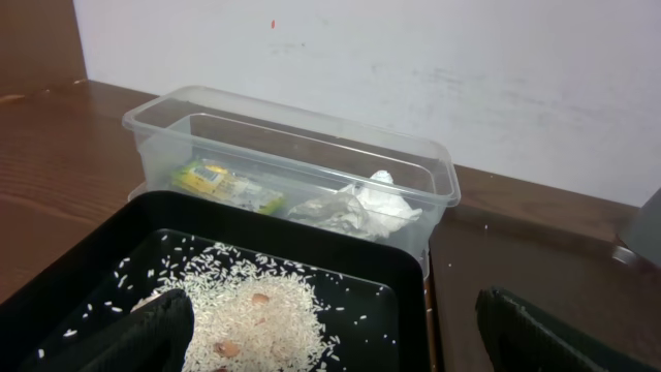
Q1. From the gripper's perspective, how far above or below its aim is the black tray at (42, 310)? Give it in inches. Count up as positive.
A1. -4.0

Q2. Quick check: fingertips to the black tray, along the approach axis, how far? Give it in inches.
A2. 3.7

Q3. The black tray, left or right of the fingertips, and how much? Give it in inches. Positive means right.
A3. -7.7

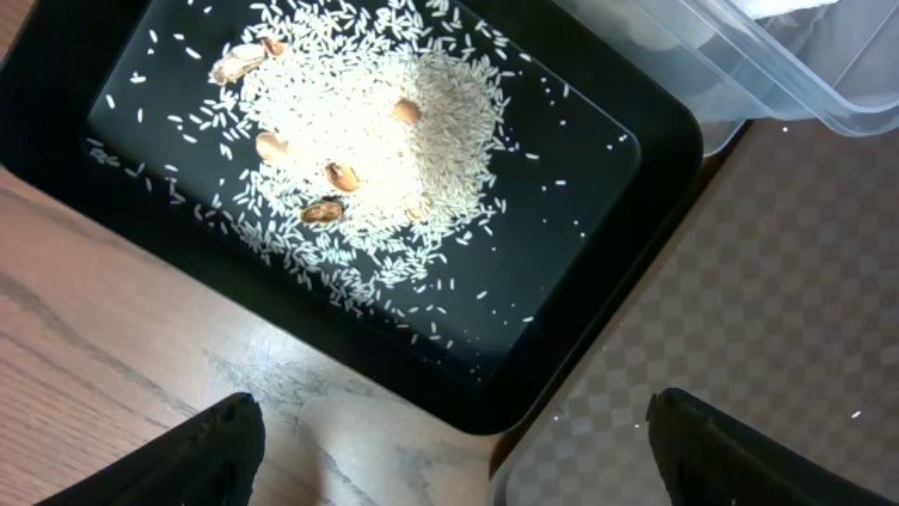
Q4. Quick check: fingertips to the black tray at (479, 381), along the approach axis, how far? Give it in inches.
A4. 5.2

Q5. The black tray, left or right of the fingertips, and how much? Give it in inches. Count right as positive.
A5. +0.6

